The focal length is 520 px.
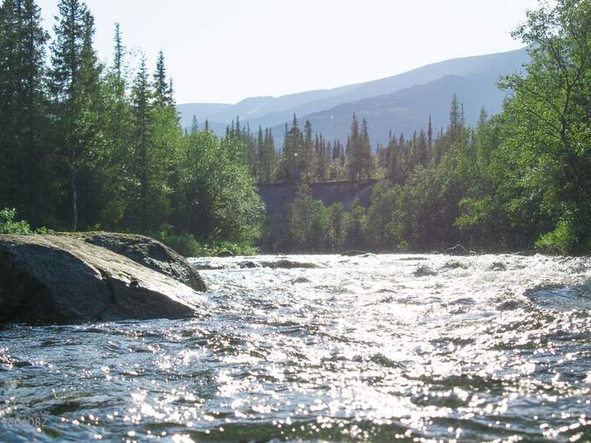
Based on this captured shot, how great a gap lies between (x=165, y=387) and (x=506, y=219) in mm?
40652

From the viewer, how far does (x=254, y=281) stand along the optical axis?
49.2 ft

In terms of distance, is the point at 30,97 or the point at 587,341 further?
the point at 30,97

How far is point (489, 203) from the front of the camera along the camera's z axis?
42122 millimetres

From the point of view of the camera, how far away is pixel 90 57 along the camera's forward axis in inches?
1786

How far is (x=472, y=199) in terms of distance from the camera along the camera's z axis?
4616 centimetres

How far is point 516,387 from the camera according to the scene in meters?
4.37

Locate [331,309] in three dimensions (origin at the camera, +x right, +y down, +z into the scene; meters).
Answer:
(0.67, 1.59, 9.47)

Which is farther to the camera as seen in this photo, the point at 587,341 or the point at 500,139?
the point at 500,139

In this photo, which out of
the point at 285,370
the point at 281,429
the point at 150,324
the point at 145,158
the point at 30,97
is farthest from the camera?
the point at 145,158

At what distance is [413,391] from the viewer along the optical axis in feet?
14.7

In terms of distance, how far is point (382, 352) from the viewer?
19.5 ft

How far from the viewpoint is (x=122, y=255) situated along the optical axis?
36.9 ft

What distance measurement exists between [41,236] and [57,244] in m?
0.86

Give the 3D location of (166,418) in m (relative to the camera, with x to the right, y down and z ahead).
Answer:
(-0.97, 1.50, 4.09)

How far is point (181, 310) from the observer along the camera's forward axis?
29.6 ft

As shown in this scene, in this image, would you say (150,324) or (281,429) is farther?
(150,324)

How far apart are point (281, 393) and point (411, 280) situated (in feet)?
35.2

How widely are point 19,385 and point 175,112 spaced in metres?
58.0

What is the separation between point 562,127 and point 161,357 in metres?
23.1

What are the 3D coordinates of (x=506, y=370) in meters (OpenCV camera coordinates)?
(2.05, 1.46, 4.91)

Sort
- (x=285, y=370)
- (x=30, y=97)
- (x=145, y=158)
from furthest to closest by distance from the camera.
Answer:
(x=145, y=158)
(x=30, y=97)
(x=285, y=370)

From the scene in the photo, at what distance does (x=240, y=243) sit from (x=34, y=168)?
21279mm
